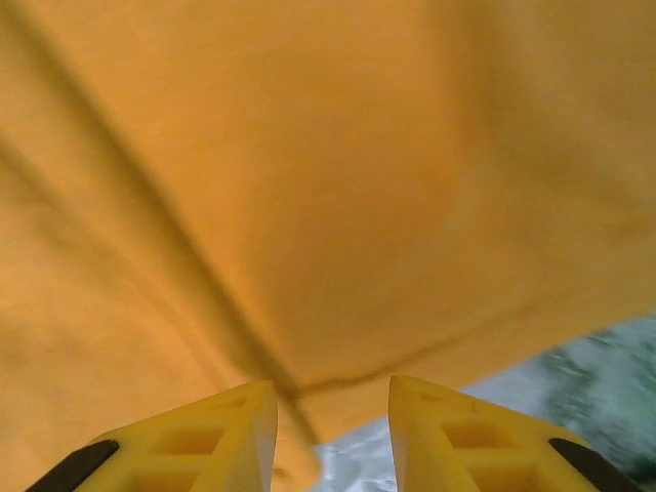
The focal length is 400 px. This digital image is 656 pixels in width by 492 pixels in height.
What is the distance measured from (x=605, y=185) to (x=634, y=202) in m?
0.015

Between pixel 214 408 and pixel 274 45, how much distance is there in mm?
74

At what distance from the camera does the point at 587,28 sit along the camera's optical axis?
96mm

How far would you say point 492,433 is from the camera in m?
0.070

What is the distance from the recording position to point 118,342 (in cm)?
11.3

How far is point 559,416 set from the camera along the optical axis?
172mm

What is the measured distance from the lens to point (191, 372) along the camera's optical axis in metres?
0.123

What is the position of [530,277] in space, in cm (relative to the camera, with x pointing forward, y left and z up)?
(12.9, -6.5, -1.0)

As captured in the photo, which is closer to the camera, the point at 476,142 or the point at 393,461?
the point at 476,142

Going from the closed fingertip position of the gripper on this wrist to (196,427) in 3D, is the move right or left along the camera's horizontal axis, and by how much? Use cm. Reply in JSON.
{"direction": "left", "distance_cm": 2.5}

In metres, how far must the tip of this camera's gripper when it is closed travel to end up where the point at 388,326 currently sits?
0.040

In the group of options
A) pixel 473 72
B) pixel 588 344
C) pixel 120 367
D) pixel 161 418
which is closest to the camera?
pixel 161 418

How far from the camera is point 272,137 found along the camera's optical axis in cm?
9.3

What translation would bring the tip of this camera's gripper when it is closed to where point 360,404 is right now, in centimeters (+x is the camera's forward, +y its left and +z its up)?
(5.1, -1.0, -2.2)

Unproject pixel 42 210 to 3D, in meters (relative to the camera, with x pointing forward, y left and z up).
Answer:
(0.092, 0.067, 0.008)

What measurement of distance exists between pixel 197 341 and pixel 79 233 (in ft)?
0.144

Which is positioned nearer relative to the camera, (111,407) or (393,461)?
(111,407)

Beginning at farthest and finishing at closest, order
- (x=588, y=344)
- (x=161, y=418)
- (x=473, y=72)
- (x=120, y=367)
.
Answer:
(x=588, y=344) → (x=120, y=367) → (x=473, y=72) → (x=161, y=418)

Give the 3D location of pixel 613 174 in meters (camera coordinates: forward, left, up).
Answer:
(0.118, -0.084, 0.021)

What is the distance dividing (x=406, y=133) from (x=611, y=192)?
0.071 meters

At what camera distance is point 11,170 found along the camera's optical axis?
87 millimetres

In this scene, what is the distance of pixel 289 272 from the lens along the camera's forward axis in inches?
4.36

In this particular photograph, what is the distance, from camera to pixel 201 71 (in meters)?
0.084

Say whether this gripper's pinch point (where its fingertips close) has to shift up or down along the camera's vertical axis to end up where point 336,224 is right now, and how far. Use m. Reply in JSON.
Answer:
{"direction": "up", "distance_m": 0.041}

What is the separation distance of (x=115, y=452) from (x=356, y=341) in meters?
0.079

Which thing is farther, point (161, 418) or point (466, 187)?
point (466, 187)
